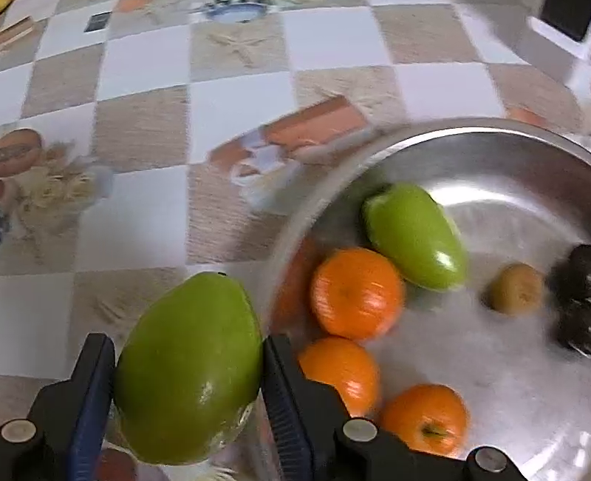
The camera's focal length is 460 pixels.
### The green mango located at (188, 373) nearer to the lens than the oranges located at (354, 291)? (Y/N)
Y

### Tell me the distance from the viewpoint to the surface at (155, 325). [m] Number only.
0.108

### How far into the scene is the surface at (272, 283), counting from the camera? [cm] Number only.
19.1

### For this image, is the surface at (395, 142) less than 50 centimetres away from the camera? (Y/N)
Y

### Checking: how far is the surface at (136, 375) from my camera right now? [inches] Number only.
4.0

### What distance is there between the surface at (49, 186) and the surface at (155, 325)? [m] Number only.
0.198

